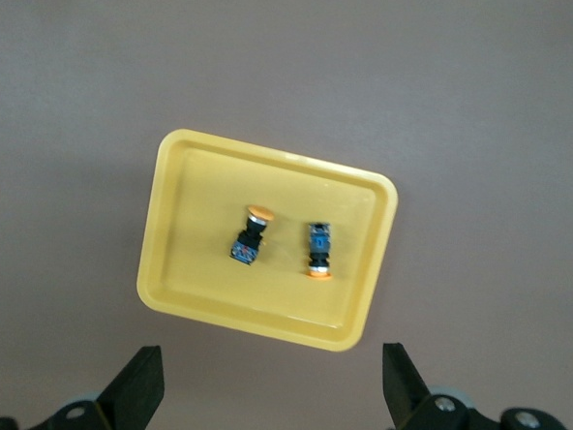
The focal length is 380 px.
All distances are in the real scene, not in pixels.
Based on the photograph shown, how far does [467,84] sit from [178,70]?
39.7cm

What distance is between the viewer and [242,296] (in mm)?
563

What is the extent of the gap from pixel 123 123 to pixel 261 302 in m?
0.327

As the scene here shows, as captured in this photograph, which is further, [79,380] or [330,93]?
[79,380]

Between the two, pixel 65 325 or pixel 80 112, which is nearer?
pixel 80 112

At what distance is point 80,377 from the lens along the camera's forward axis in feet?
1.970

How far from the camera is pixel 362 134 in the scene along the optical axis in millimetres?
517

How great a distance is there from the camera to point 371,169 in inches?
20.59

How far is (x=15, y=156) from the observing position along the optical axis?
0.555 meters

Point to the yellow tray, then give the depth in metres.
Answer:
(180, 272), 0.563 metres

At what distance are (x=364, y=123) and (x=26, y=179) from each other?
1.636 feet

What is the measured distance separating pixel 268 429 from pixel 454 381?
0.299 metres

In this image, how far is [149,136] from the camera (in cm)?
53.7

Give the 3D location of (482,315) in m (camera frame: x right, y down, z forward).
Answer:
(0.290, 0.148, 0.542)

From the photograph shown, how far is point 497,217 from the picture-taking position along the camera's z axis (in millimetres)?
520

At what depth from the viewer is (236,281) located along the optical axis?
0.560 metres

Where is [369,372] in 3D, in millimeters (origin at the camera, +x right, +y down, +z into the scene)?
(127, 241, 567)

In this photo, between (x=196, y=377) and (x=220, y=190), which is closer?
(x=220, y=190)
